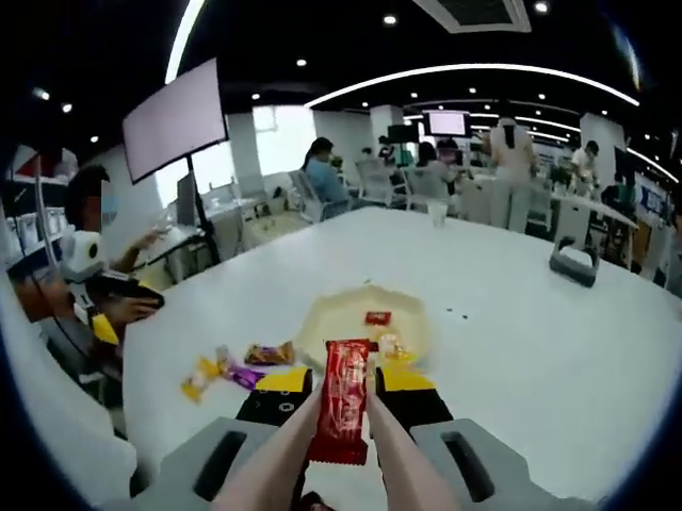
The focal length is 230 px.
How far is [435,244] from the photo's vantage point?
0.735m

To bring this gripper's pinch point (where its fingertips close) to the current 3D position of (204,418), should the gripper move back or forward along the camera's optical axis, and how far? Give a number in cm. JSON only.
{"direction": "forward", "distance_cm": 8.4}

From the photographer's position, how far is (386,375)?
0.091 meters

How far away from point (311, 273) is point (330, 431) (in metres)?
0.526

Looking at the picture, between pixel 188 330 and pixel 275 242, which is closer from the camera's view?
pixel 188 330

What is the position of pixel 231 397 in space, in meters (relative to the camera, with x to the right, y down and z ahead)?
(-0.163, 0.195, 0.254)

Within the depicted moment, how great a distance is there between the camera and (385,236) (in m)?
0.820

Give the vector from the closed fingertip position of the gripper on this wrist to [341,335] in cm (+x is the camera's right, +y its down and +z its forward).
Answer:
(-1.7, 6.9, 24.3)

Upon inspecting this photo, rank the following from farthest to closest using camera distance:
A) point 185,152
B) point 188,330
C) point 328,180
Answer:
point 328,180, point 185,152, point 188,330

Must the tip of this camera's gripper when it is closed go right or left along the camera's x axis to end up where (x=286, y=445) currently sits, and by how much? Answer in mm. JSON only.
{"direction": "left", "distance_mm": 27}

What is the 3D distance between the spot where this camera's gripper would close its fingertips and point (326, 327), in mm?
274

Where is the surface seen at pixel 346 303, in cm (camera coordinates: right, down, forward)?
(0.4, 8.1, 44.0)

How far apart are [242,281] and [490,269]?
69.7 cm

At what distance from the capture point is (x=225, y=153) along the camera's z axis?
3.828 m

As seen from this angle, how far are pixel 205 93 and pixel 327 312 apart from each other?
0.854 meters

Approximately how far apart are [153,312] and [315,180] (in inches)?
68.41

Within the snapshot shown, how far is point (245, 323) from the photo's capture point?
16.13 inches

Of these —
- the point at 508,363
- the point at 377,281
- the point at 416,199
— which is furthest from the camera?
the point at 416,199

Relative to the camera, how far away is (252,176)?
4308mm

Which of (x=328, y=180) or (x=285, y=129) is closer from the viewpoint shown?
(x=328, y=180)

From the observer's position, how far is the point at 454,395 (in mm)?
245

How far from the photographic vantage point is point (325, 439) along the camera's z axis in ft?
0.239

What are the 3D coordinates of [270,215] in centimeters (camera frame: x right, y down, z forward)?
(-155.7, -99.3, 446.9)

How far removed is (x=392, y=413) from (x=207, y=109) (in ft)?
3.050

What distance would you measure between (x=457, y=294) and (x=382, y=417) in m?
0.467

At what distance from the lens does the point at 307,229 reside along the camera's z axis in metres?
0.953
